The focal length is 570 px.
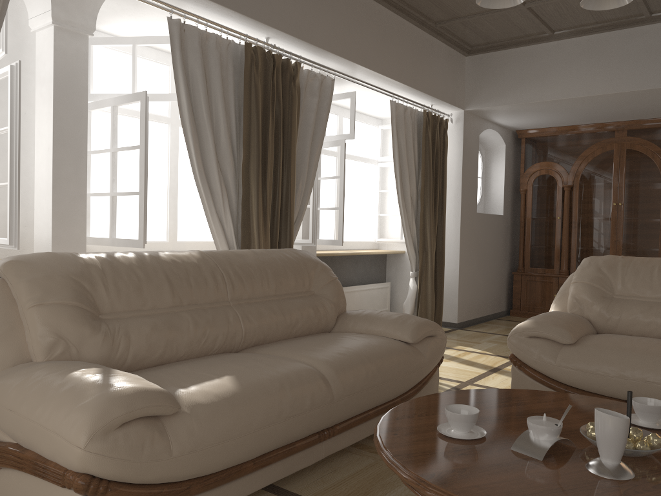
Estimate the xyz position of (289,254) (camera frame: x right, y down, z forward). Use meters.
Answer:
(-0.23, 0.04, 3.20)

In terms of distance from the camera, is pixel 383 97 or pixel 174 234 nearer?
pixel 174 234

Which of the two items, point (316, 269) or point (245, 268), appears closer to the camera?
point (245, 268)

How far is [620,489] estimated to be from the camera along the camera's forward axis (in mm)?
1407

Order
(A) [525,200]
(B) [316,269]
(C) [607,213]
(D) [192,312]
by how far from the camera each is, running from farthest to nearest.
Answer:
(A) [525,200], (C) [607,213], (B) [316,269], (D) [192,312]

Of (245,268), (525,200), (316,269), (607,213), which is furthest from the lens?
(525,200)

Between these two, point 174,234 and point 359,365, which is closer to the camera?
point 359,365

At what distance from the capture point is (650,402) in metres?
1.95

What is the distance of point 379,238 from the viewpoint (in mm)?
6553

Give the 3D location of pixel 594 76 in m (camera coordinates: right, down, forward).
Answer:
(2.41, -1.56, 5.22)

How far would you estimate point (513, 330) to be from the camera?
3141 millimetres

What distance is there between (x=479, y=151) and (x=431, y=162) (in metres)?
1.58

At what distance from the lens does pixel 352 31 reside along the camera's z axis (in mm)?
4368

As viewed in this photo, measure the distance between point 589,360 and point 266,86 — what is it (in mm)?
2551

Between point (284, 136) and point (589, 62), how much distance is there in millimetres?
3112

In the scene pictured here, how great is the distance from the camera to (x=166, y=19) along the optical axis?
141 inches

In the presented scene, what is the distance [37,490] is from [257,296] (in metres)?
1.35

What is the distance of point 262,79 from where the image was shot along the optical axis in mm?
3782

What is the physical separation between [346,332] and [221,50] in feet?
6.29

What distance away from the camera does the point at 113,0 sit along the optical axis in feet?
10.8

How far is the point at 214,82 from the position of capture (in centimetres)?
355

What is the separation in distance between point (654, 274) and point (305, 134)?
8.10ft

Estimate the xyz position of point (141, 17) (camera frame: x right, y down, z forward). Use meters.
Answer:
(-1.17, -1.43, 3.54)
